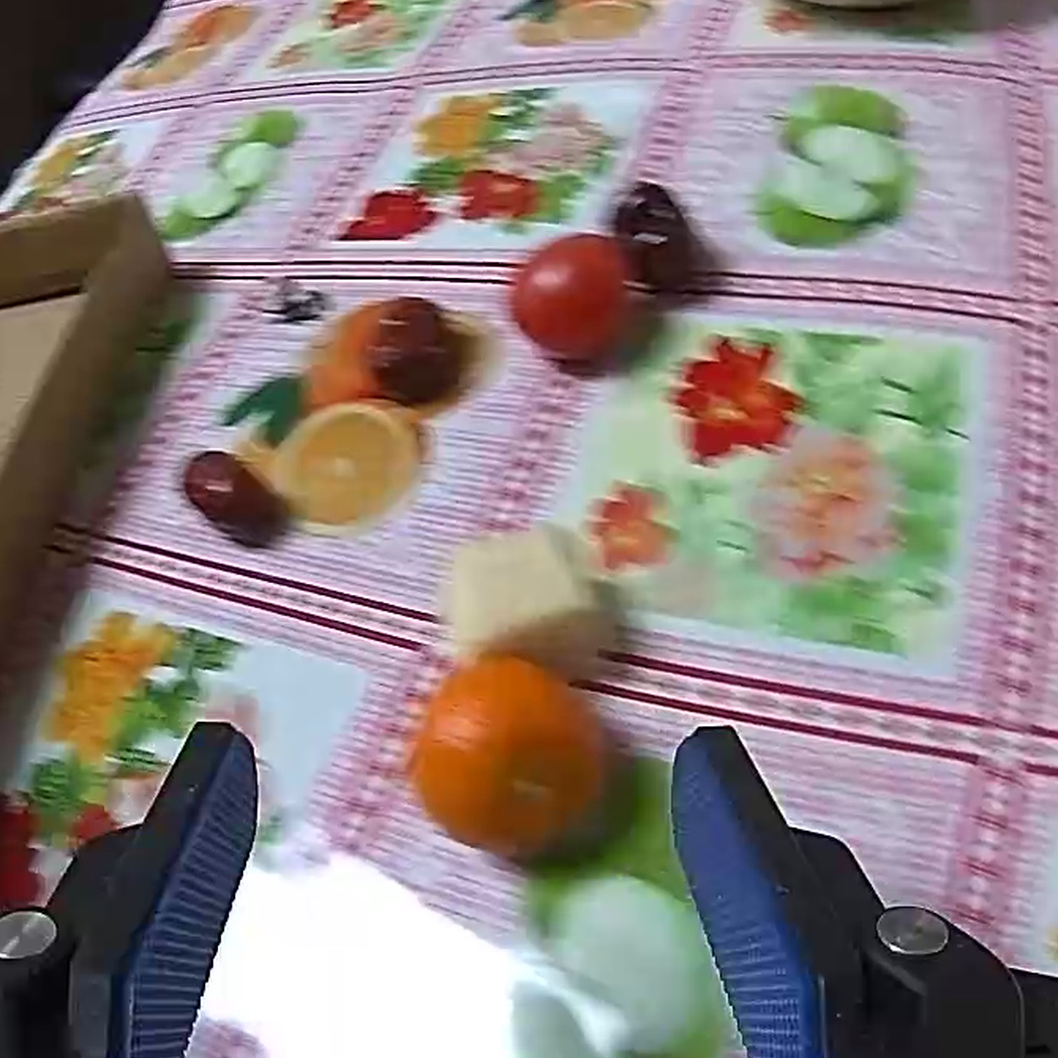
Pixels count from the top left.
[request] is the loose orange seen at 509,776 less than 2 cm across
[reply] no
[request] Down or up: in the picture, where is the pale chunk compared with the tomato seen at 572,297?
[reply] down
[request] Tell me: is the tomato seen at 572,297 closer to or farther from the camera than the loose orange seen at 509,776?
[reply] farther
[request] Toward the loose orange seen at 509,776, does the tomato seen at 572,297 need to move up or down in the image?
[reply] down
